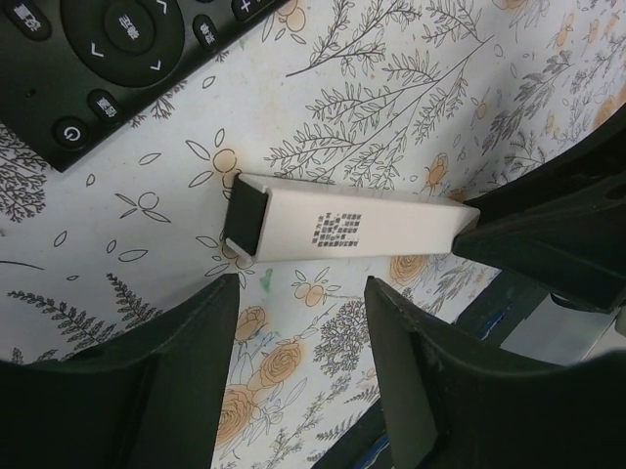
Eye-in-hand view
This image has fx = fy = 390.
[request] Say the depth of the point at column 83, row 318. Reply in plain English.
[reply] The depth is 5.3 in.
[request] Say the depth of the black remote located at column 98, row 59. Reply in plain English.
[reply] The depth is 3.8 in.
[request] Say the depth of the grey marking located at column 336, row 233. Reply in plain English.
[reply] The depth is 6.3 in.
